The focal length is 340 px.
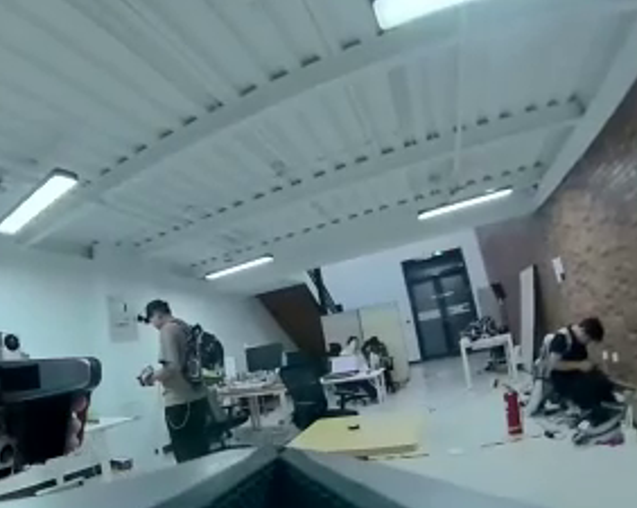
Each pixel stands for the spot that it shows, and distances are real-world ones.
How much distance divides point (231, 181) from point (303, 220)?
5.621 feet

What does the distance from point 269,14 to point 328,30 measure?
0.39 meters

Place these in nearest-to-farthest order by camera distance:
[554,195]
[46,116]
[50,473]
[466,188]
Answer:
1. [46,116]
2. [50,473]
3. [554,195]
4. [466,188]

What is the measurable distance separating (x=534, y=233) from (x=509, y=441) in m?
3.75

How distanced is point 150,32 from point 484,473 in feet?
12.44

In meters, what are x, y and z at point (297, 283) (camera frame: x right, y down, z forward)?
(-0.420, 0.578, 6.737)

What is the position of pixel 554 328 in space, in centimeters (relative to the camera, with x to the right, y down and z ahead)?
(394.1, 114.5, 509.9)

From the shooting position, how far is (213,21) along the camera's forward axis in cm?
172.6

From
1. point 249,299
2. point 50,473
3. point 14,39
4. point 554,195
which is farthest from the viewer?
point 249,299

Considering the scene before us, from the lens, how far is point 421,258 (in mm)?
7687

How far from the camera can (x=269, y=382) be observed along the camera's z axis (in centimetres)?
437.0

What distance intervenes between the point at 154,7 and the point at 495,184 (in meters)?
4.81

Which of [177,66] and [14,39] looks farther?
[177,66]

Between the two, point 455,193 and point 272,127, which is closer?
point 272,127

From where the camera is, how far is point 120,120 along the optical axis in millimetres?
2258

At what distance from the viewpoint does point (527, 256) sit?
5.98 meters

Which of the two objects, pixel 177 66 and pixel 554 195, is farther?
pixel 554 195

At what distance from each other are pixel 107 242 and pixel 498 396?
594.6cm

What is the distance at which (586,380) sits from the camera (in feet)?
9.09

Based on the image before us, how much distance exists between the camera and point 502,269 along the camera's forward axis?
7.28m

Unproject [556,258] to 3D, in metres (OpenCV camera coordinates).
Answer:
(3.487, 0.005, 4.577)

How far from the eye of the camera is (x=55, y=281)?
3405mm

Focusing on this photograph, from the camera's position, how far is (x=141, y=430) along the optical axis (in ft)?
12.31
